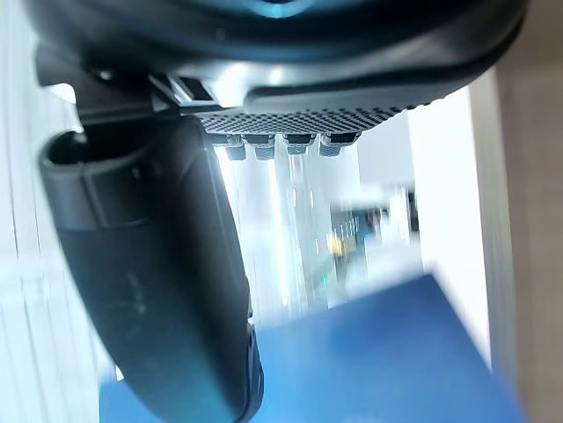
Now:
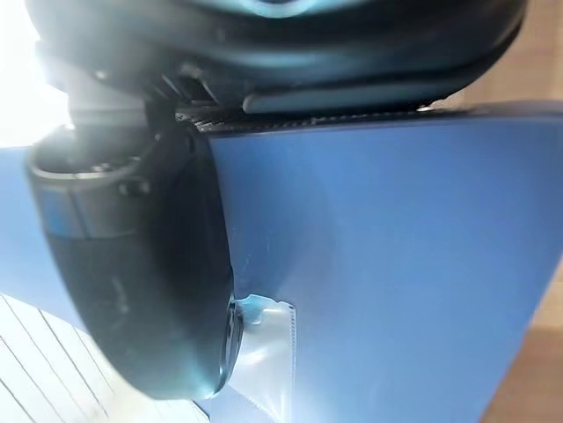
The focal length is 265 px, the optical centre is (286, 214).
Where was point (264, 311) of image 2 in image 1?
out of view
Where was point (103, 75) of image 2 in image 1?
moved
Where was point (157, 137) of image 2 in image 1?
on the gripper
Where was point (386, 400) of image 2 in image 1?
out of view
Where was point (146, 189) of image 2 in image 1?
on the gripper
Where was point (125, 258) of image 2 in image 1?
on the gripper
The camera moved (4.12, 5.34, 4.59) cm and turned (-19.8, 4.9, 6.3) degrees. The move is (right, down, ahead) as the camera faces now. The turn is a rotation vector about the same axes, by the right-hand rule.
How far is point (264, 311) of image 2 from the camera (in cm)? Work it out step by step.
Match in image 1: out of view, so can't triangulate
Depth by eye ≈ 9.2 cm
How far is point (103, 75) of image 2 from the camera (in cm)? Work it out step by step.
Match in image 1: it moved, so can't triangulate
Depth by eye ≈ 4.4 cm
